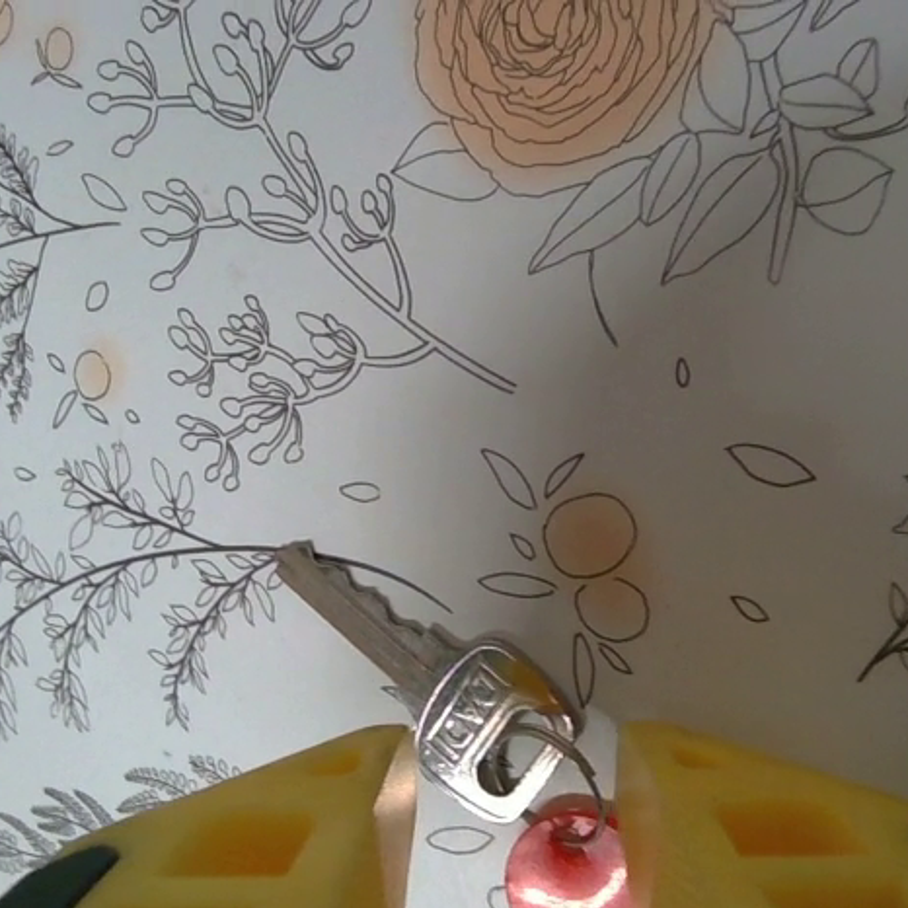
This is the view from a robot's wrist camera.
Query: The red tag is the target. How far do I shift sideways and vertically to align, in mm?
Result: 7 mm to the right and 24 mm down, roughly.
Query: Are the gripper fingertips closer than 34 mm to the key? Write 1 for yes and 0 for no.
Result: 1
